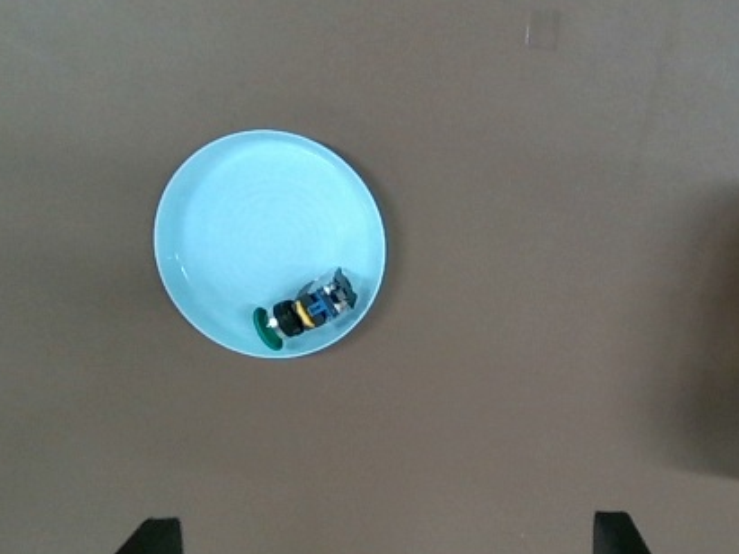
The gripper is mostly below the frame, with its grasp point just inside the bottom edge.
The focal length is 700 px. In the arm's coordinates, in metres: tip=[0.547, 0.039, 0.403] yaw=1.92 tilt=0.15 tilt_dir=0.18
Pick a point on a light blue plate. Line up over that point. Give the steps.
Light blue plate: at (245, 222)
Where the gripper would land: (436, 224)
Error right in the picture ≈ -0.155 m
Error up in the picture ≈ 0.004 m
Picture right, in the arm's axes = (cos(yaw), sin(yaw)) = (cos(1.92), sin(1.92)) = (-0.342, 0.940)
Picture up, in the arm's axes = (-sin(yaw), cos(yaw)) = (-0.940, -0.342)
Move = error right * picture right + error up * picture up = -0.155 * (-0.342, 0.940) + 0.004 * (-0.940, -0.342) = (0.049, -0.147) m
Goal = tip + move = (0.547, 0.039) + (0.049, -0.147) = (0.596, -0.108) m
Distance to move = sqrt(0.049^2 + (-0.147)^2) = 0.155 m
Lined up before moving (within 0.02 m)? 0.155 >= 0.02, so no
